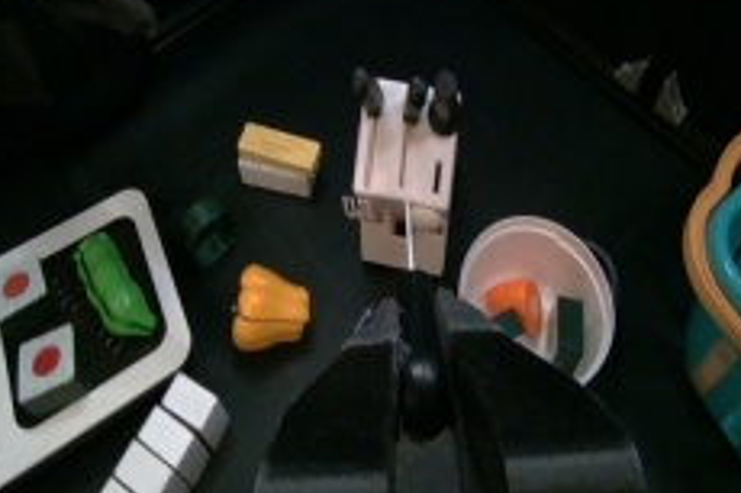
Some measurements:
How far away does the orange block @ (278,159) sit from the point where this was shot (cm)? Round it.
46 cm
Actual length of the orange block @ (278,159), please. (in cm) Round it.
8 cm
